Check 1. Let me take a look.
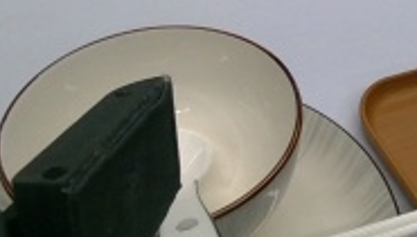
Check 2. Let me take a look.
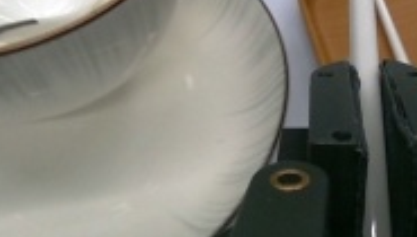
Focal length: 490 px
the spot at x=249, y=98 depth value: 0.195 meters
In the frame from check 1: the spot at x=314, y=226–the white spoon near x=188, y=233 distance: 0.103 meters
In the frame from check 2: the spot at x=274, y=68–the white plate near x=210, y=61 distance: 0.037 meters
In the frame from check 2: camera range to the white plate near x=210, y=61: 0.214 meters
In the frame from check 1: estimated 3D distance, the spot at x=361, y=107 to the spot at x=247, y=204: 0.133 meters
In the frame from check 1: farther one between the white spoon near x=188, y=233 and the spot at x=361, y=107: The spot at x=361, y=107
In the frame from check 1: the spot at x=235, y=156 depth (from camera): 0.241 meters
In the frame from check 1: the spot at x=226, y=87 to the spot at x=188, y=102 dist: 0.021 meters
